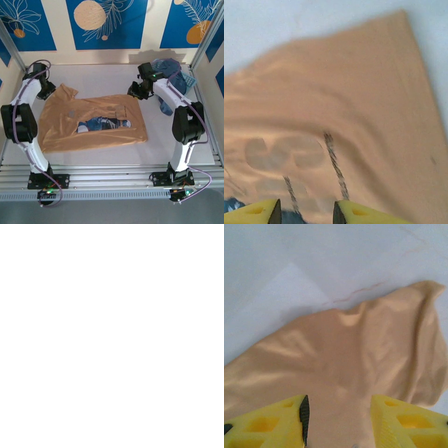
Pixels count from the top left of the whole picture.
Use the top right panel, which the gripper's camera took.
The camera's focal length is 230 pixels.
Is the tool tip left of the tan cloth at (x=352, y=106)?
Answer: yes
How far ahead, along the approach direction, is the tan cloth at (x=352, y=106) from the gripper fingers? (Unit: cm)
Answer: 11.6 cm
